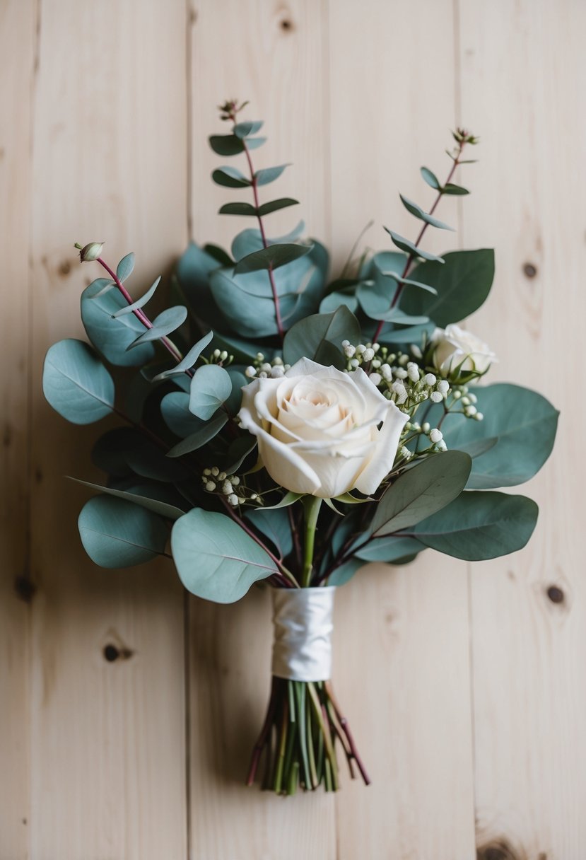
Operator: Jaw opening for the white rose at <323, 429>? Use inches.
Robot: Maybe 3.0 inches.
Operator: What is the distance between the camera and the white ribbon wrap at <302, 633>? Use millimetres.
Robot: Its depth is about 549 millimetres.
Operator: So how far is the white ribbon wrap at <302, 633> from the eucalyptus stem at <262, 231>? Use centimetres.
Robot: The distance is about 21.6 centimetres.
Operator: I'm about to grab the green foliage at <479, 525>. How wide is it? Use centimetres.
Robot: Maybe 3.6 centimetres.
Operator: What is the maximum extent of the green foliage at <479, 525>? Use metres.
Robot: Looks like 0.065 metres.
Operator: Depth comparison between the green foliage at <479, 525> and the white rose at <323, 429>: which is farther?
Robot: The green foliage is further.
